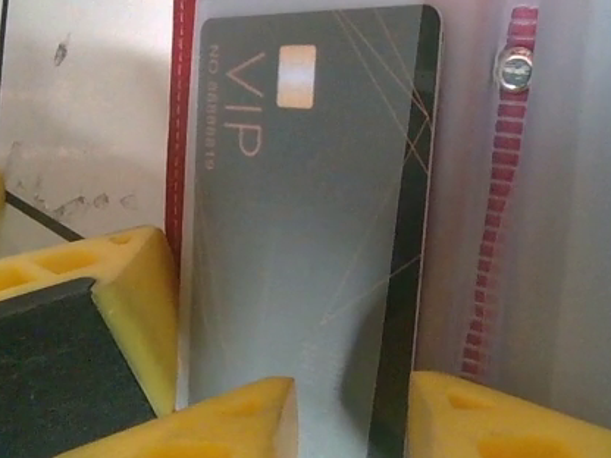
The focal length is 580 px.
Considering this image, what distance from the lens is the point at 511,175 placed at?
0.086m

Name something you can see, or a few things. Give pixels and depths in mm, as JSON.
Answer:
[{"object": "VIP credit card", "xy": [310, 242], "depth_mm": 104}]

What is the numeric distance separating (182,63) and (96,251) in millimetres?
45

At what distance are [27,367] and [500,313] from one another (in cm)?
7.5

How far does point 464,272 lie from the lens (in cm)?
9.2

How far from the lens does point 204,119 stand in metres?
0.118

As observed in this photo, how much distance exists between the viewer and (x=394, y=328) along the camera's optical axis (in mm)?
96

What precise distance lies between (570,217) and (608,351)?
0.75 inches

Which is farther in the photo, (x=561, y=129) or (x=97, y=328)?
(x=97, y=328)

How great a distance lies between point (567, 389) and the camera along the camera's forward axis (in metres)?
0.083

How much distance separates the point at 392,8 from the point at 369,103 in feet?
0.051

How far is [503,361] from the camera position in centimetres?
9.0

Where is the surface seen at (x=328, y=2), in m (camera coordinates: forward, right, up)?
(0.096, 0.004, 0.039)

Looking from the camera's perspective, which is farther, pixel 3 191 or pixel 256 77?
pixel 3 191

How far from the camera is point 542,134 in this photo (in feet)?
0.266

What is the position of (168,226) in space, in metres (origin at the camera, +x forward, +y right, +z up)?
(0.140, -0.032, 0.001)

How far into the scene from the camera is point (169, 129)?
136 millimetres

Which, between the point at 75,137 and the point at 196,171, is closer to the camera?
the point at 196,171
